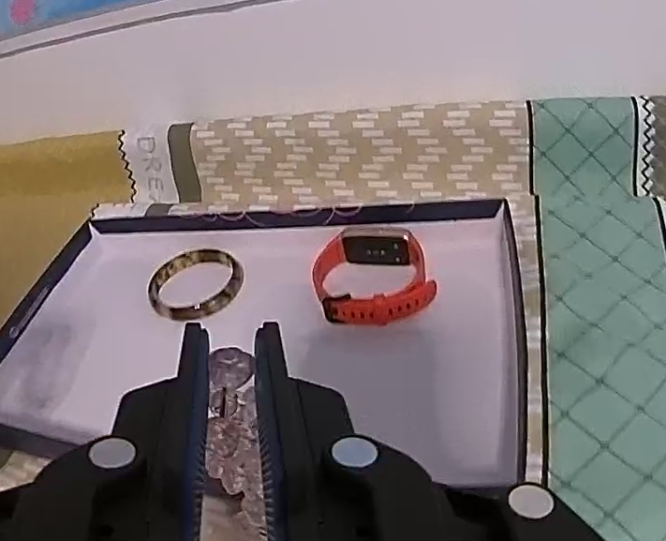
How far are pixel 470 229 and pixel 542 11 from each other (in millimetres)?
168

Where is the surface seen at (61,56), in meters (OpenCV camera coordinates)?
(-0.245, -0.194, 0.458)

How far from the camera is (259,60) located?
16.92 inches

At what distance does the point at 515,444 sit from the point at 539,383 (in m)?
0.05

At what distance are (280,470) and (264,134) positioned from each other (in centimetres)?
39.2

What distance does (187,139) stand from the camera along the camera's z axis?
0.46m

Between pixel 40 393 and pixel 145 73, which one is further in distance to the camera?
pixel 145 73

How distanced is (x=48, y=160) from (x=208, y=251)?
0.810ft

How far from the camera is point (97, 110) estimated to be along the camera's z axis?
1.605 ft

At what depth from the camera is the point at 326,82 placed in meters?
0.43

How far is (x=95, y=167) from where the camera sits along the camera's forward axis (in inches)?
19.57

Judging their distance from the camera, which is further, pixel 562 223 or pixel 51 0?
pixel 51 0

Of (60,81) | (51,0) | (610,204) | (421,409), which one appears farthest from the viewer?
(60,81)

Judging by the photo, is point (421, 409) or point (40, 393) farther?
point (40, 393)

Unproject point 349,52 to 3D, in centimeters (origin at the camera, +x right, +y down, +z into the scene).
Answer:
(1.6, -16.2, 41.2)

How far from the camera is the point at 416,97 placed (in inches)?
16.67

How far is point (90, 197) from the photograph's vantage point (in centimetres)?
50.0

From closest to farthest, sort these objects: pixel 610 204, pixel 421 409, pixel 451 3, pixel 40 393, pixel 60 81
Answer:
pixel 421 409
pixel 40 393
pixel 610 204
pixel 451 3
pixel 60 81

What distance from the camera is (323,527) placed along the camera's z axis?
0.07m

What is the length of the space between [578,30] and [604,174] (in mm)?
107

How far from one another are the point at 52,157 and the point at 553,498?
54.3cm

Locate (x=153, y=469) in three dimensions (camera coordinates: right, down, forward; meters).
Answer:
(-0.025, 0.030, 0.078)

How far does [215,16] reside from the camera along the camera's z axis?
411mm
